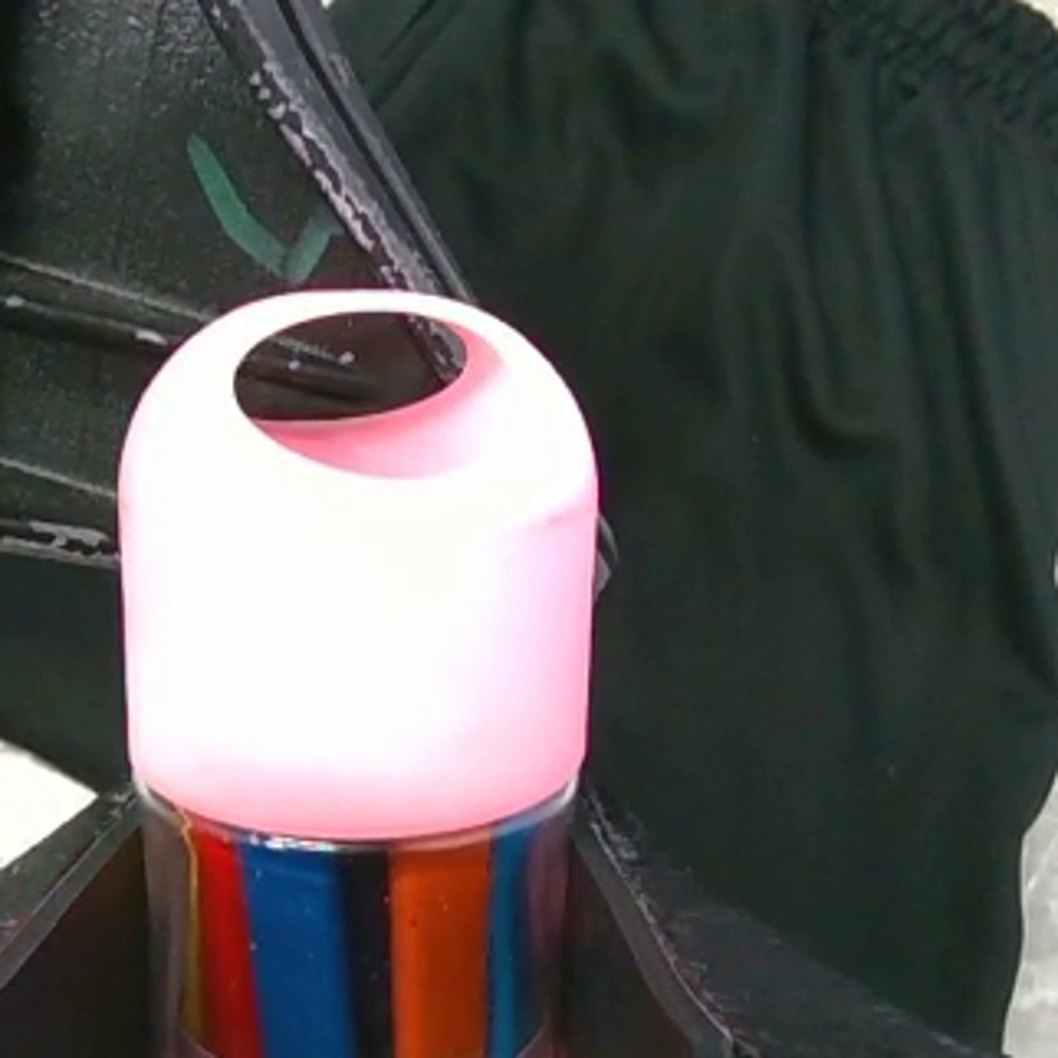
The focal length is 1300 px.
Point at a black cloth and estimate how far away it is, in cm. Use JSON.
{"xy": [734, 142], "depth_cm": 30.2}
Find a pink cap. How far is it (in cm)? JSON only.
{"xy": [356, 593], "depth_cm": 9.8}
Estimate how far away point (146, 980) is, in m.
0.12
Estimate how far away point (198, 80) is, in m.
0.12
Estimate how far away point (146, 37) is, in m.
0.12
